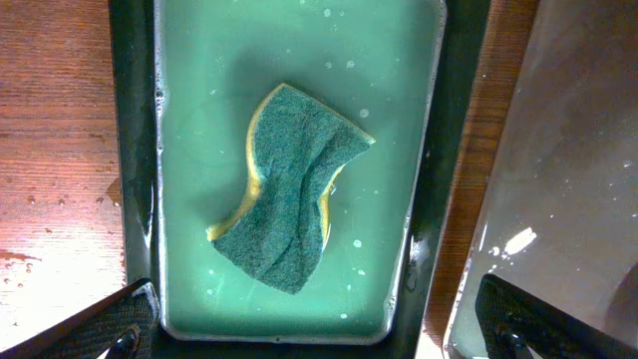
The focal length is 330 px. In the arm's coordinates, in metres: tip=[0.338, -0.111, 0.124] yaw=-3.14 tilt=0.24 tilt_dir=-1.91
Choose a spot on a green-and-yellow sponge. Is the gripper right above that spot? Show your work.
Green-and-yellow sponge: pixel (289, 189)
Going straight down, the gripper lands at: (305, 193)
Offset right in the picture ≈ -0.009 m
Offset up in the picture ≈ 0.002 m
Picture right, in the arm's axes = (cos(yaw), sin(yaw)) = (cos(-3.14), sin(-3.14)) = (-1.000, -0.002)
Picture up, in the arm's axes = (-sin(yaw), cos(yaw)) = (0.002, -1.000)
Move = offset right · picture right + offset up · picture up = -0.009 · (-1.000, -0.002) + 0.002 · (0.002, -1.000) = (0.009, -0.002) m
Target = tip + move = (0.338, -0.111) + (0.009, -0.002) = (0.347, -0.113) m
Distance to move = √(0.009² + (-0.002)²) = 0.009 m
Lined up (within 0.02 m)? 0.009 < 0.02, so yes
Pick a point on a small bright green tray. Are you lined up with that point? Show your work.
Small bright green tray: pixel (189, 60)
Going straight down, the gripper lands at: (305, 193)
Offset right in the picture ≈ -0.070 m
Offset up in the picture ≈ 0.080 m
Picture right, in the arm's axes = (cos(yaw), sin(yaw)) = (cos(-3.14), sin(-3.14)) = (-1.000, -0.002)
Picture up, in the arm's axes = (-sin(yaw), cos(yaw)) = (0.002, -1.000)
Move = offset right · picture right + offset up · picture up = -0.070 · (-1.000, -0.002) + 0.080 · (0.002, -1.000) = (0.070, -0.080) m
Target = tip + move = (0.338, -0.111) + (0.070, -0.080) = (0.408, -0.191) m
Distance to move = √(0.070² + (-0.080)²) = 0.106 m
Lined up (within 0.02 m)? 0.106 ≥ 0.02, so no
